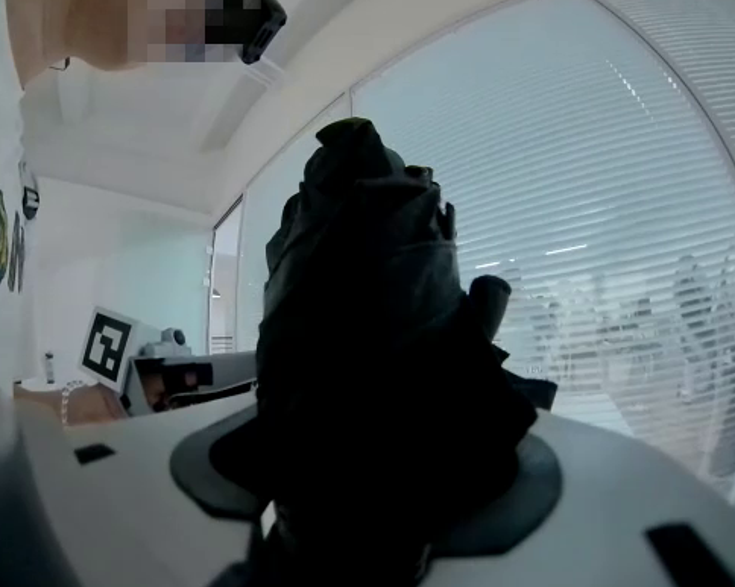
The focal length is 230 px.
<question>Note to self: check how much farther the spot at pixel (179, 305) is from the camera than the spot at pixel (381, 113). Measure in inches. Tell me briefly.</question>
<answer>It's 39.6 inches farther away.</answer>
<question>How far is the spot at pixel (239, 291) from me, looking through this camera? Measure in inches. Tell me briefly.</question>
<answer>54.0 inches.</answer>
<question>Work out which of the spot at pixel (518, 170) and the spot at pixel (460, 144) is closer to the camera. Tell me briefly.</question>
<answer>The spot at pixel (518, 170) is closer.</answer>
<question>how far between the spot at pixel (239, 291) and the spot at pixel (460, 144)
Measure in inches. Tell me briefly.</question>
<answer>About 56.2 inches, straight-line.</answer>
<question>11 inches: is the spot at pixel (503, 179) farther than that from the camera?</question>
<answer>yep</answer>
<question>i need the depth for the spot at pixel (483, 185)
Measure in inches. Tell me briefly.</question>
<answer>The camera is 20.8 inches from the spot at pixel (483, 185).</answer>
<question>Straight-line distance, the spot at pixel (179, 305) to the spot at pixel (503, 179)? Measure in inches. Tell me briefly.</question>
<answer>roughly 96.5 inches</answer>
